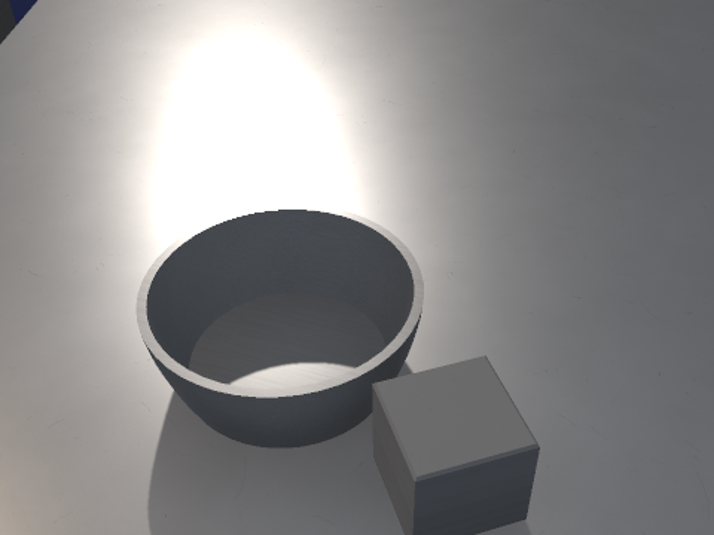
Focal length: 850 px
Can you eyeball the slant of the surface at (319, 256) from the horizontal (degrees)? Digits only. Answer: 74
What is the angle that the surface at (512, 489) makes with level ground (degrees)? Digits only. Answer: 90
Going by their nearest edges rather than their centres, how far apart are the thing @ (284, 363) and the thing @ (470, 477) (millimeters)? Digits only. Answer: 5
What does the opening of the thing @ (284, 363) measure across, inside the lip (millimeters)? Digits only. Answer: 104
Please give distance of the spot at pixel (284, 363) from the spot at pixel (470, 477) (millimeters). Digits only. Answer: 111
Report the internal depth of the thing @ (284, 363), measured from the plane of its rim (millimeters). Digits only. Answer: 40
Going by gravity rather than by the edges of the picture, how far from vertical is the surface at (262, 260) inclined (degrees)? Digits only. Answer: 16
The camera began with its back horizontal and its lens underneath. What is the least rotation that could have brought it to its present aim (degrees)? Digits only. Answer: 50
